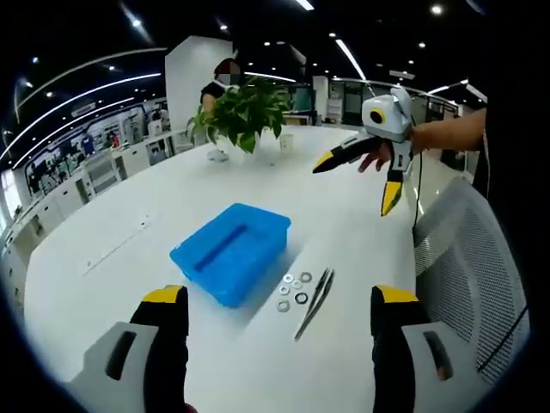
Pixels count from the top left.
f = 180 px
(1) Tell me which of pixel x=235, y=332 and pixel x=173, y=114 sits nearer to the lens.
Solution: Pixel x=235, y=332.
(2) Looking at this photo, what's the depth of pixel x=388, y=102? (Unit: millimeters) Say it as you would aloud.
Solution: One hundred ninety-six millimetres.
(3) Which is farther from the spot the photo was taken from, pixel x=332, y=331 or pixel x=144, y=263?
Solution: Pixel x=144, y=263.
(4) Which one is less deep in the scene, pixel x=363, y=132 or pixel x=166, y=109?
Solution: Pixel x=363, y=132.
